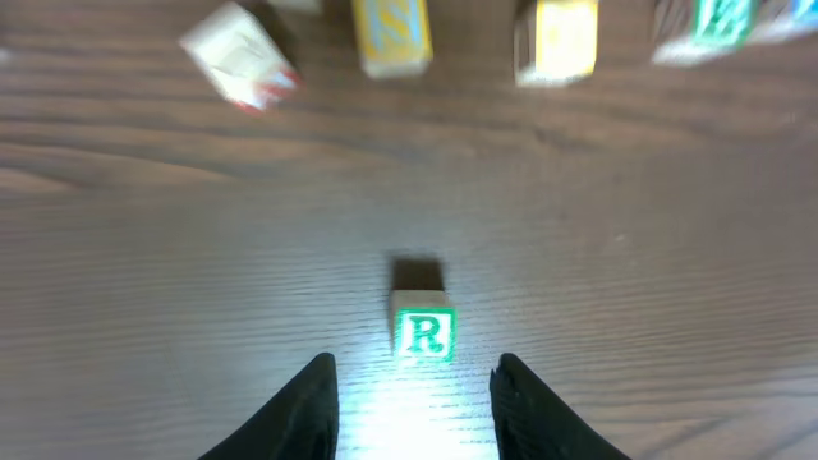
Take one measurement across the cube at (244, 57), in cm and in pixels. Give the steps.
Real size ~ 3.1 cm
Opposite edges: (213, 83), (270, 38)
Size in the image = sqrt((270 - 213)**2 + (83 - 38)**2) = 73 px
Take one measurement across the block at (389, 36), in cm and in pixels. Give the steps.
Real size ~ 3.1 cm
Opposite edges: (358, 41), (428, 32)
Size in the image = sqrt((428 - 358)**2 + (41 - 32)**2) = 71 px
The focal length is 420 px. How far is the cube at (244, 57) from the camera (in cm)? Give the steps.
Depth = focal length * real size / size in the image = 420 * 3.1 / 73 = 17.8 cm
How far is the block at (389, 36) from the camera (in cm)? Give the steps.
Depth = focal length * real size / size in the image = 420 * 3.1 / 71 = 18.3 cm
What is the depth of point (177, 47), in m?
0.20
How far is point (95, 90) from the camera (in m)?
0.20
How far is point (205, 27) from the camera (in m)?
0.20
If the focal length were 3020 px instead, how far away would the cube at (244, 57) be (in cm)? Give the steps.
Depth = focal length * real size / size in the image = 3020 * 3.1 / 73 = 128.2 cm
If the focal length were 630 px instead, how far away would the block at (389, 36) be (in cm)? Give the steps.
Depth = focal length * real size / size in the image = 630 * 3.1 / 71 = 27.5 cm
